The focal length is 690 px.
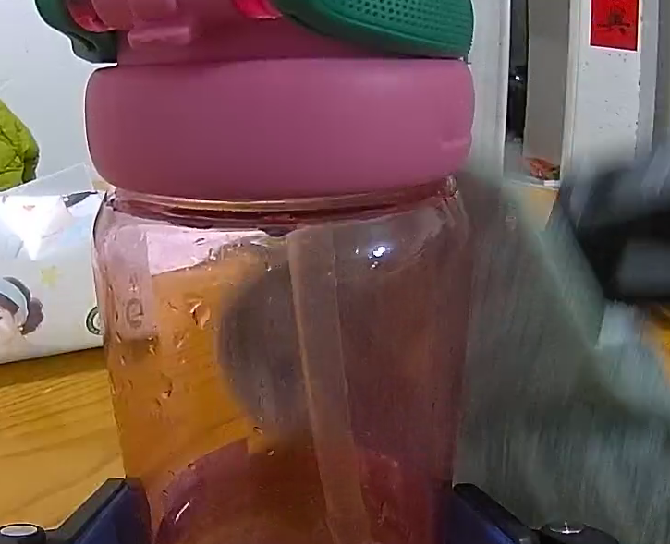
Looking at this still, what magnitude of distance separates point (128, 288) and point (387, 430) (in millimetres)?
46

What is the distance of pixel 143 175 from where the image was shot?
9.4cm

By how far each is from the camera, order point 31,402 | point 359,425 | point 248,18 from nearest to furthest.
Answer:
point 248,18
point 359,425
point 31,402

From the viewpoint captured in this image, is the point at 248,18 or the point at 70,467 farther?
the point at 70,467

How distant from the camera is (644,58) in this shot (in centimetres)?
240.2

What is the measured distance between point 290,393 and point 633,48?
2.703 m

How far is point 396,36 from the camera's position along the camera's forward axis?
8.9 centimetres

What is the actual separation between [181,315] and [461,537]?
0.065m

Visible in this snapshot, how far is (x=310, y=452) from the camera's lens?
0.103 m

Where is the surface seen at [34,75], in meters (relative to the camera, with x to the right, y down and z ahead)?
(-0.737, -0.503, 1.545)

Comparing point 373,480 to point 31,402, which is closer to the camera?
point 373,480

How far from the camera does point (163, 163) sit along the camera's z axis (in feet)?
0.302

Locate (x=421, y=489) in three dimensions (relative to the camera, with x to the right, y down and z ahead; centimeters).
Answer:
(1.5, 3.7, 11.4)

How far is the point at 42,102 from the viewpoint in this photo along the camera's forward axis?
1.575 m

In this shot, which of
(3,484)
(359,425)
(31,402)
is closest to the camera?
(359,425)

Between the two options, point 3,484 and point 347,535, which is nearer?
point 347,535

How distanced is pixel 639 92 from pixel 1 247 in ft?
8.489

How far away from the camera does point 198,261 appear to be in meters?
0.096

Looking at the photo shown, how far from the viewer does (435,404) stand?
0.111m

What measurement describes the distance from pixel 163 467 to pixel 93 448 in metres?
0.169

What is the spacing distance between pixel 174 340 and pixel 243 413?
0.60 inches

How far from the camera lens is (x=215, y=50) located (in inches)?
3.38

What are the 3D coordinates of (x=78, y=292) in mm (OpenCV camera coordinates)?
(-126, 9, 320)
